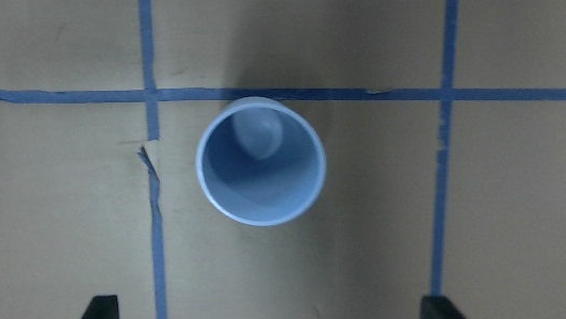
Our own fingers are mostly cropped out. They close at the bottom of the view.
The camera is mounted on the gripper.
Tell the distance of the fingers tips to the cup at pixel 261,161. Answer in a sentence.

The cup at pixel 261,161 is located 0.232 m from the end effector's fingertips.

